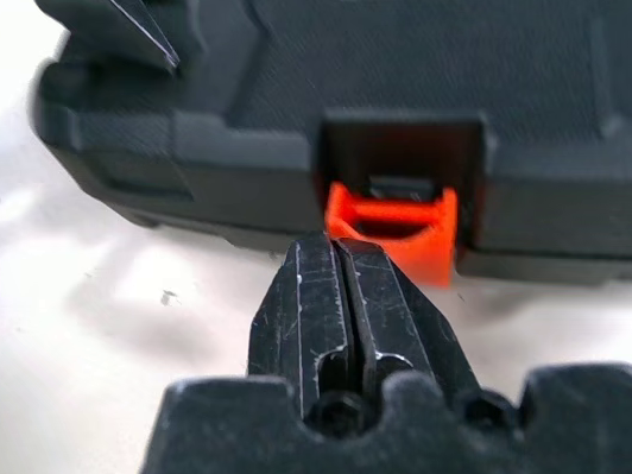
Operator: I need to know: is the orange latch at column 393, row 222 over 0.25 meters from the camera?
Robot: No
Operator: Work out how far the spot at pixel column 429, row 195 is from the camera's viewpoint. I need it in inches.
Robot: 4.9 inches
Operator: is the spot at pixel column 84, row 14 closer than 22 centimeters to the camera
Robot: Yes
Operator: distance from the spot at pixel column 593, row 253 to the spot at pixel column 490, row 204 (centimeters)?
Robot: 3.4 centimeters
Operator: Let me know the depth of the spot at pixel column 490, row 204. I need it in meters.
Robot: 0.113 meters
